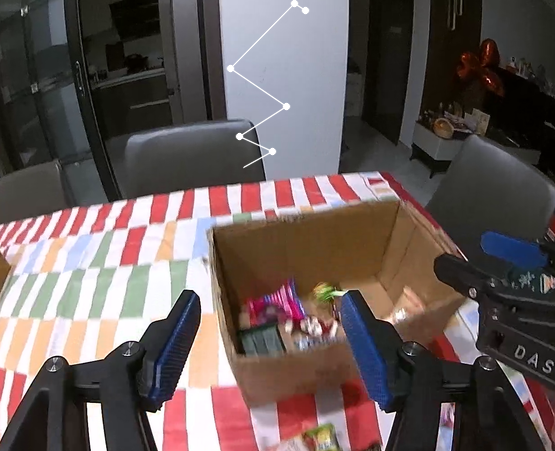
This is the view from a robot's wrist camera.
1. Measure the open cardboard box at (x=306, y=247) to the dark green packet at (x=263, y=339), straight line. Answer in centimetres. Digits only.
11.9
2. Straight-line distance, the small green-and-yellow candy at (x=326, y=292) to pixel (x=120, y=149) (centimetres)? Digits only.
309.4
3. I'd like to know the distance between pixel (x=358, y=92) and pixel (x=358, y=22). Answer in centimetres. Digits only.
94.5
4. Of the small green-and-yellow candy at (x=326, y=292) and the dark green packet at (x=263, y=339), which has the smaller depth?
dark green packet
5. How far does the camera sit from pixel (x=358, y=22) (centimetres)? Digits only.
262.7
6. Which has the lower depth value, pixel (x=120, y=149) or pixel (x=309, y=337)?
pixel (x=309, y=337)
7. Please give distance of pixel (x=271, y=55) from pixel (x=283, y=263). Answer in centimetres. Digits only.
111.8
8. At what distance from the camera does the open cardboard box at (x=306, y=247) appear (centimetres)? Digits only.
31.8
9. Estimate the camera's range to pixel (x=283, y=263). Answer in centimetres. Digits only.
32.6
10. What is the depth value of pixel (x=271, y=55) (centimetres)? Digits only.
108.7
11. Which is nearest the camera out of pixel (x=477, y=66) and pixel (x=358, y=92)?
pixel (x=477, y=66)
